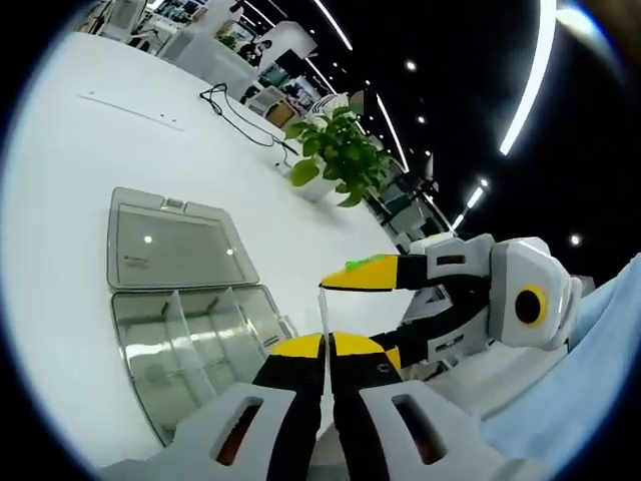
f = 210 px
(1) Assess if the point at (x=315, y=63) is at a larger distance from the camera than the point at (x=326, y=270).
Solution: yes
(2) Tell me how much more distant the point at (x=349, y=171) is than the point at (x=206, y=255). (in m) No need to be exact. Just the number.
Solution: 0.39
(3) Need depth of the point at (x=195, y=336) from the camera. (in m) No need to be exact. Just the number.
Solution: 0.15
